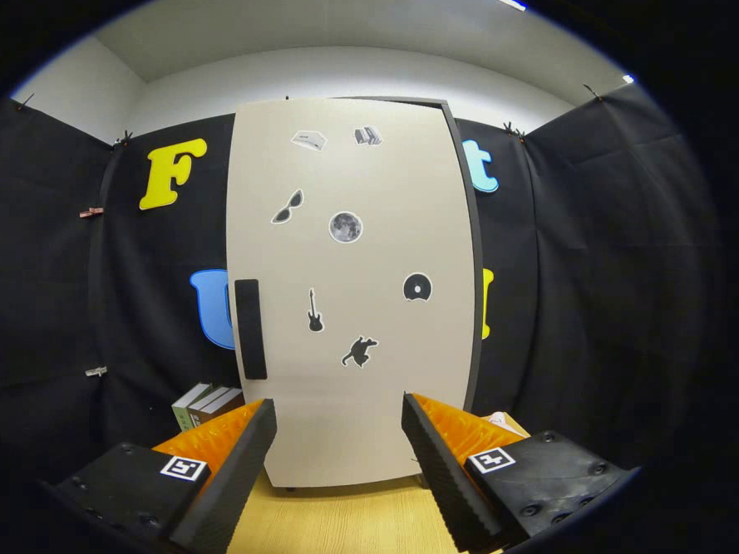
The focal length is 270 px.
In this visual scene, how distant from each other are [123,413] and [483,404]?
1446mm

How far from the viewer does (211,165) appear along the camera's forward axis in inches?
29.22

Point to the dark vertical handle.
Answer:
(250, 329)

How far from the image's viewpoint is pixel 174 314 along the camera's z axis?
73.5 centimetres

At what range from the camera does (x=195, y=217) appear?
0.741m

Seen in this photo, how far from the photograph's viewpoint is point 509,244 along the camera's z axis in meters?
0.861

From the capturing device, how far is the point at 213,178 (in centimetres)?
74.4

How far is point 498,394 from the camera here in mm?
875

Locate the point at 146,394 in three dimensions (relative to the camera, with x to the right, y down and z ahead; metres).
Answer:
(-0.831, 0.516, 0.678)

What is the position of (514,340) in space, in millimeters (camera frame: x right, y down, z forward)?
(539, 257, 871)

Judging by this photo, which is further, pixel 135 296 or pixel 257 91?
pixel 257 91

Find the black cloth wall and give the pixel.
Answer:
(36,268)

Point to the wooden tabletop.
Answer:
(336, 530)

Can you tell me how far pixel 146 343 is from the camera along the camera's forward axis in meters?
0.702

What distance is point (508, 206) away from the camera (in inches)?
33.99

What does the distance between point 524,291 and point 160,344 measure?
4.282 ft

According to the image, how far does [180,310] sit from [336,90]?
127.6 cm

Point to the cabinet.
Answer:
(352, 293)

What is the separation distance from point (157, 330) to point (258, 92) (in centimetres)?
129.1
